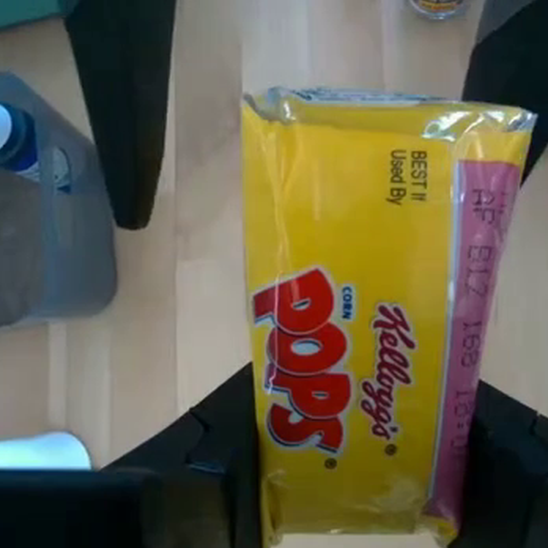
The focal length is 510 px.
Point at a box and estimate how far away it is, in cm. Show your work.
Location: (369, 301)
Opposite edges: (251, 318), (487, 318)
Size in pixels = 487 - 251 = 236 px
Real size ≈ 3.3 cm
Distance from the camera = focal length · real size / size in pixels = 510 · 3.3 / 236 = 7.1 cm
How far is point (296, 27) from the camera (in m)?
0.335
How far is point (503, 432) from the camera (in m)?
0.068
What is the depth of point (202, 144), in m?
0.340
